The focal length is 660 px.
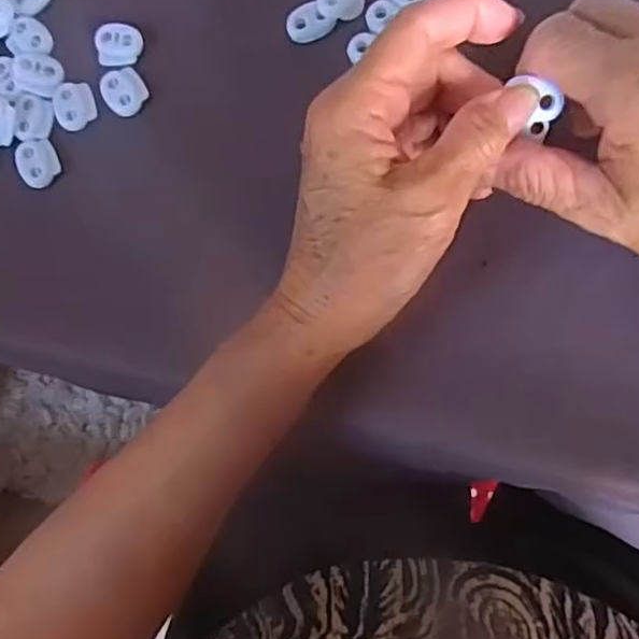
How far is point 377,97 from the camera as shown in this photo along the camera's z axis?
0.232 m

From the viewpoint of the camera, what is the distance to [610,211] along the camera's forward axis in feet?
0.770

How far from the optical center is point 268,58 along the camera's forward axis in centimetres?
32.9

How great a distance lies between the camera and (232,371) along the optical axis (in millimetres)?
250

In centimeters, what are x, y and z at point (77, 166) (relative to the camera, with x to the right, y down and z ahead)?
(-11.6, -7.2, 32.2)

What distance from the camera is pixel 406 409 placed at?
0.994 feet

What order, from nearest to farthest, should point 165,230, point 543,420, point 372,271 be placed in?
point 372,271
point 543,420
point 165,230

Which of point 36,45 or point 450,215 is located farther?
point 36,45

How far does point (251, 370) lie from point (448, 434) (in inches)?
4.30

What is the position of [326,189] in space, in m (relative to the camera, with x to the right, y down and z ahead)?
(0.002, -0.045, 0.234)

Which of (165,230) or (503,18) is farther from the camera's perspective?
(165,230)

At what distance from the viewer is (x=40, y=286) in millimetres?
322

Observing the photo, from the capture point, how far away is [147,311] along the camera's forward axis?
332 mm

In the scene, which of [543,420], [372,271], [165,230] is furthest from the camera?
[165,230]

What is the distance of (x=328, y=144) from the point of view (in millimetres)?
232

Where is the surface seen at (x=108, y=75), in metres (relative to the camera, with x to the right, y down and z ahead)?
(-0.099, -0.113, 0.319)

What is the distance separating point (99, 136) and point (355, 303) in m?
0.168

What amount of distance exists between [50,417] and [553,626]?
623mm

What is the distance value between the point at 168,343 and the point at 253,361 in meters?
0.101

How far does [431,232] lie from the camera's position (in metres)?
0.230

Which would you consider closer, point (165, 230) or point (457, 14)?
point (457, 14)

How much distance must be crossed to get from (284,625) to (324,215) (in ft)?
0.690

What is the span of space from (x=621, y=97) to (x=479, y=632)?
0.218 metres
